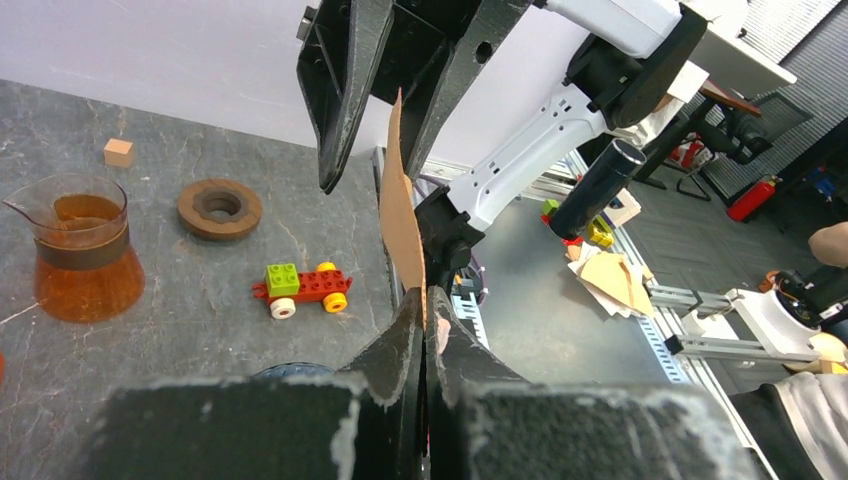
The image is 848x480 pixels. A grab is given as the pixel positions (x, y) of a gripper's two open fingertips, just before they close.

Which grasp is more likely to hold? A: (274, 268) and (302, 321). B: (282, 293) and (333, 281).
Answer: A

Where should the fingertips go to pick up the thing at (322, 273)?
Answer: [[305, 270], [314, 305]]

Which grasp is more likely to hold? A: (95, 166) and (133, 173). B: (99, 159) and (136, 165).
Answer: B

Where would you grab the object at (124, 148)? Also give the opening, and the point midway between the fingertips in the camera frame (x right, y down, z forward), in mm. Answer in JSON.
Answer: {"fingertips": [[98, 153], [140, 162]], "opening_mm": 48, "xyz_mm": [-411, -110, 567]}

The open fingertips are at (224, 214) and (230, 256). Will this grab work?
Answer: Yes

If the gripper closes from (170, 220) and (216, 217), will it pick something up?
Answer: Yes

